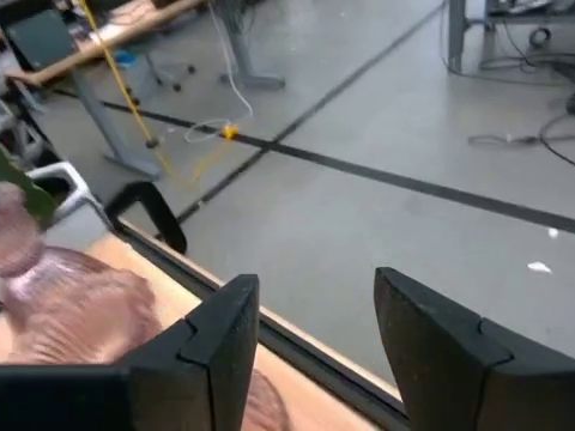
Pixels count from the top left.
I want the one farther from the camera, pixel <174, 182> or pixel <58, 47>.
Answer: It would be pixel <174, 182>.
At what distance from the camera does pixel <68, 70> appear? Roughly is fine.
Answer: Estimated at 187 cm.
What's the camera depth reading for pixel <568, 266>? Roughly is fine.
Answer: Looks like 124 cm.
